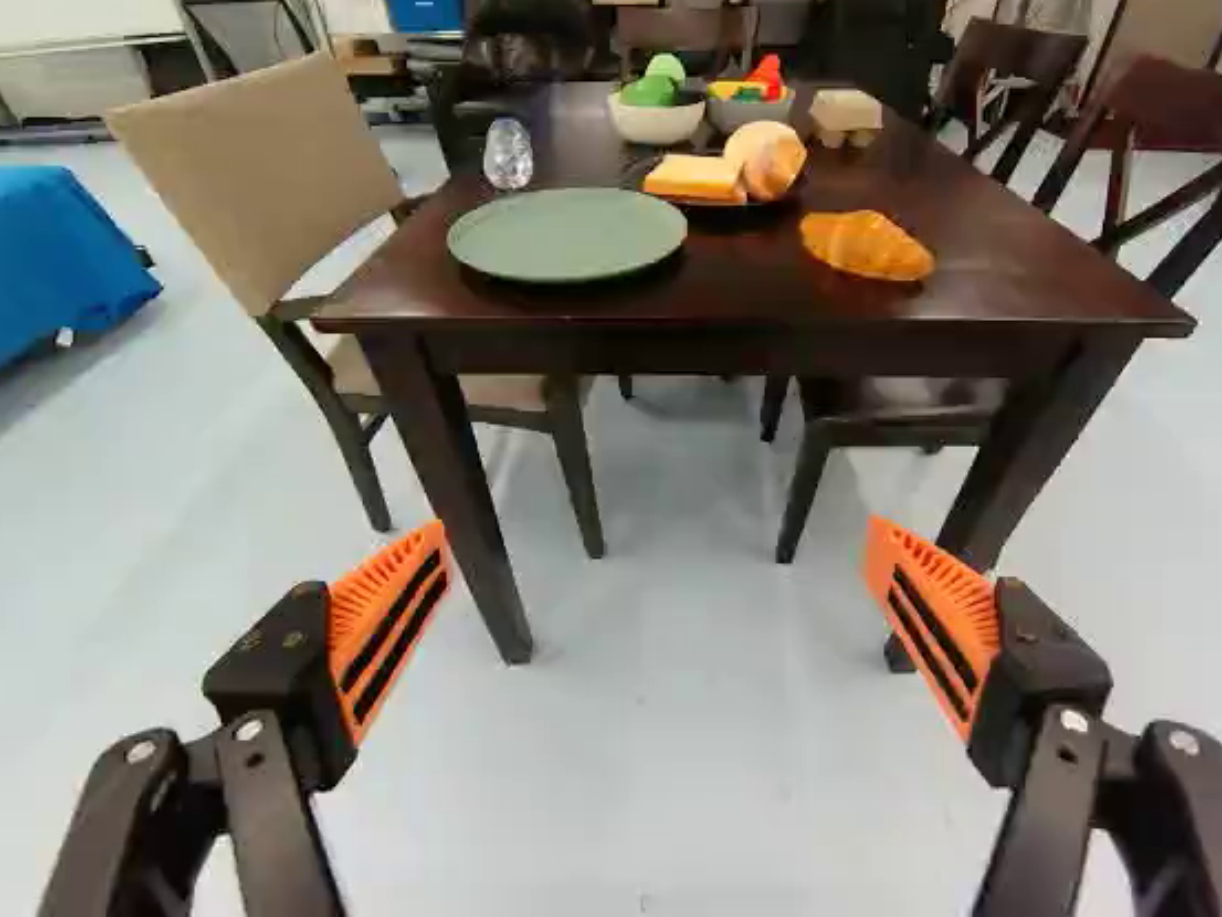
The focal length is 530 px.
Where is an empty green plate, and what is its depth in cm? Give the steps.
Pixel: (566, 235)
Opposite edges: (447, 235), (686, 235)
Apparent span = 686 - 447 = 239 px
True span ≈ 24.9 cm
Depth = focal length × true span / apparent span = 530 × 24.9 / 239 = 55.2 cm
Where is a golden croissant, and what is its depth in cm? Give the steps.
Pixel: (865, 248)
Opposite edges: (803, 246), (924, 246)
Apparent span = 924 - 803 = 121 px
True span ≈ 11.3 cm
Depth = focal length × true span / apparent span = 530 × 11.3 / 121 = 49.5 cm
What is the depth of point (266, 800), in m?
0.09
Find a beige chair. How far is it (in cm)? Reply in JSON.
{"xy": [261, 157], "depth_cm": 74.9}
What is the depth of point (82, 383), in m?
1.53
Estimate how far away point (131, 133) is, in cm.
58.1
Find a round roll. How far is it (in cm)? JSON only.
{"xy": [765, 157], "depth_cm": 62.5}
